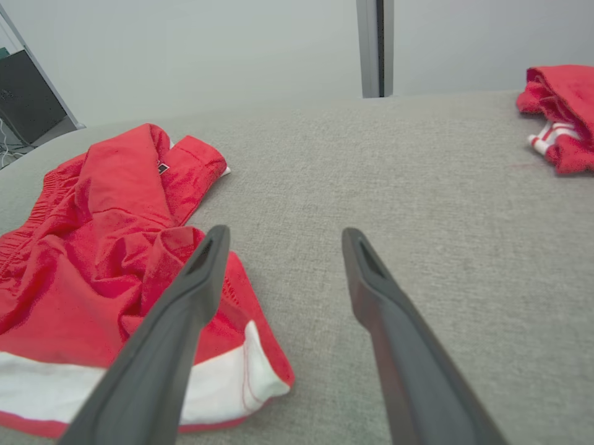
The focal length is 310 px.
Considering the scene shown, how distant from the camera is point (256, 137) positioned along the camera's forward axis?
34.0 centimetres

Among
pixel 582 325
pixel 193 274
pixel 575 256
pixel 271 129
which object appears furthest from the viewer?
pixel 271 129

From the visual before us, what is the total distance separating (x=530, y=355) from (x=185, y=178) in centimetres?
25.8

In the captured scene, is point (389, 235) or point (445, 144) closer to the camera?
point (389, 235)

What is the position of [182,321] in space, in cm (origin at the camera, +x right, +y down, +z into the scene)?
(-2.7, 2.4, 7.2)

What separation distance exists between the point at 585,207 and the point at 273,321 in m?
0.201

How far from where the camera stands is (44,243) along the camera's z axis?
8.97 inches

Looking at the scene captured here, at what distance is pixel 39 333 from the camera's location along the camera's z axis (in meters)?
0.194

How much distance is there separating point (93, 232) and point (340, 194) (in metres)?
0.214

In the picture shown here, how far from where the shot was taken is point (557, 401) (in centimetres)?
12.2

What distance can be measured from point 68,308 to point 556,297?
291 millimetres

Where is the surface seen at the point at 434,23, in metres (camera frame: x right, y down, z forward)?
(0.248, -0.360, 0.541)

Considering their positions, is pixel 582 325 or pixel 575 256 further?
pixel 575 256

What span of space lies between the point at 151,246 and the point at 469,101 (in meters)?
0.340

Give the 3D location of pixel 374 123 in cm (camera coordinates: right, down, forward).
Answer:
(8.1, -10.3, 31.6)

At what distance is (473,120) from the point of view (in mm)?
288

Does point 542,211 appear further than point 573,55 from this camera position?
No

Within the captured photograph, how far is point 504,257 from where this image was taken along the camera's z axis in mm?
170

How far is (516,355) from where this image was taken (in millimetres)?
136

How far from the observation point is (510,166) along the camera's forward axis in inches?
8.83

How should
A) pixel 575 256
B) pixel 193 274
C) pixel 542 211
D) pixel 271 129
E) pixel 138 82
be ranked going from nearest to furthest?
pixel 193 274
pixel 575 256
pixel 542 211
pixel 271 129
pixel 138 82

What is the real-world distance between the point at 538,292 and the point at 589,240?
0.168 ft

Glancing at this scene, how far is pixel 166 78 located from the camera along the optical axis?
78.8 centimetres
